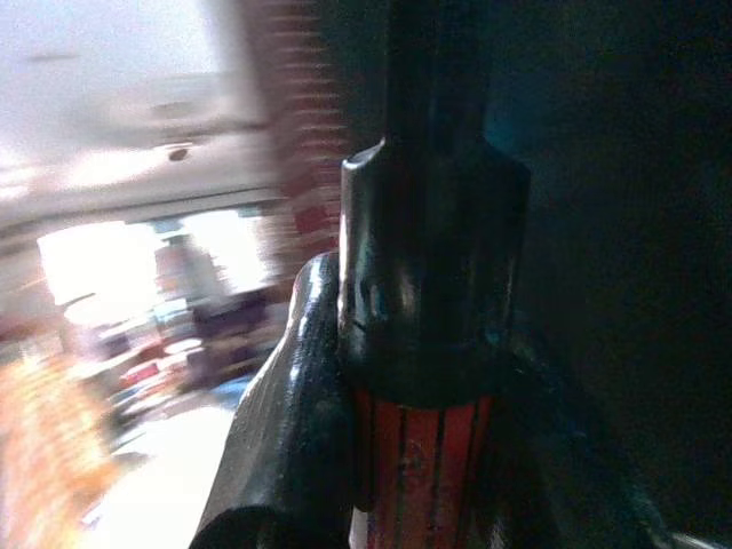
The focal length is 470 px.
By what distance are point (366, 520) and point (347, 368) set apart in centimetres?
2.7

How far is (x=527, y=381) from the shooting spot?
6.2 centimetres

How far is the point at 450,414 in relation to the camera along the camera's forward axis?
61 mm

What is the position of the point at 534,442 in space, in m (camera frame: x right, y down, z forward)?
(0.020, 0.021, 0.056)

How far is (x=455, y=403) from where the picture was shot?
0.06 m

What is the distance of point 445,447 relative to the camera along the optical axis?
0.207ft

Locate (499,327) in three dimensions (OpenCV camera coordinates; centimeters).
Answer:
(1.7, 0.7, 6.0)

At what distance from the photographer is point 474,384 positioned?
0.198ft

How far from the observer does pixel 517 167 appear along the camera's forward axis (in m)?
0.06

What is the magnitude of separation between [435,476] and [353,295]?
1.11 inches

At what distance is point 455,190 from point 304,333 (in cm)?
3.0

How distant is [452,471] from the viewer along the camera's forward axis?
65 mm

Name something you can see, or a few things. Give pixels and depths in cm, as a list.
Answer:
- red handle (422, 469): 6.5 cm

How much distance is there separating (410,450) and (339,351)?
0.054ft

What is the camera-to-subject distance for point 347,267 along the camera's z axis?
61 mm
